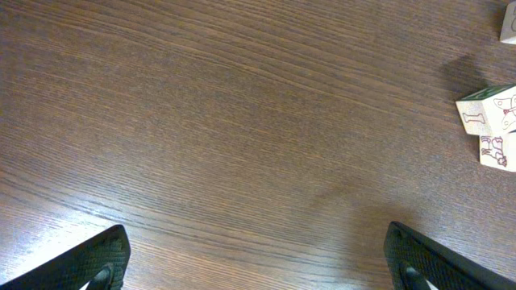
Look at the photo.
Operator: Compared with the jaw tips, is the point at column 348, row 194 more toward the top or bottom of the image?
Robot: top
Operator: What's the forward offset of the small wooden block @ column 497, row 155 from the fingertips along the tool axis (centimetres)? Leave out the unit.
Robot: 11.3
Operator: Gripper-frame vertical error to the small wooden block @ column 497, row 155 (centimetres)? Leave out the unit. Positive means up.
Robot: -2.6
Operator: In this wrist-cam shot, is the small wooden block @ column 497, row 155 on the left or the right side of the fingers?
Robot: right
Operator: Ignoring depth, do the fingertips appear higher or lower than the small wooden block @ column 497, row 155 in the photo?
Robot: lower
